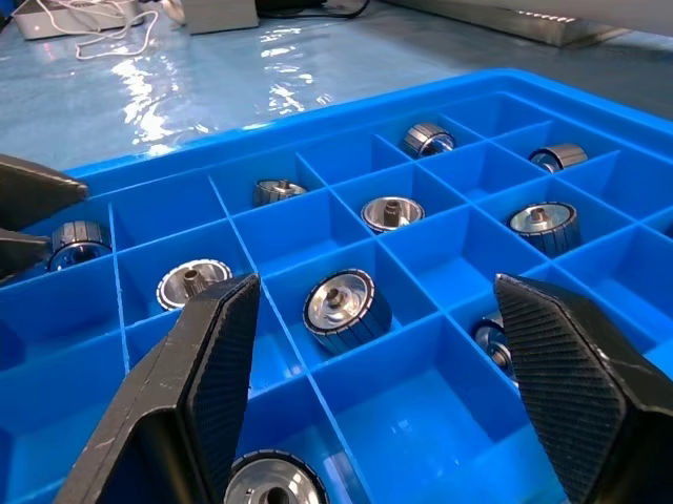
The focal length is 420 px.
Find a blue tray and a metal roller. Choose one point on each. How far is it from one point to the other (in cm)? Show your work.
Blue tray: at (407, 419), depth: about 15.8 cm
Metal roller: at (347, 312), depth: about 16.8 cm
Gap in the image plane: about 4.6 cm
Depth gap = 16.8 - 15.8 = 1.0 cm
Total distance = sqrt(gap in the image plane^2 + depth gap^2) = sqrt(4.6^2 + 1.0^2) = 4.7 cm
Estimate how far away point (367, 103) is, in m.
0.263
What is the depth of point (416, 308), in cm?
17.1
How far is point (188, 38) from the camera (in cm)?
67.7
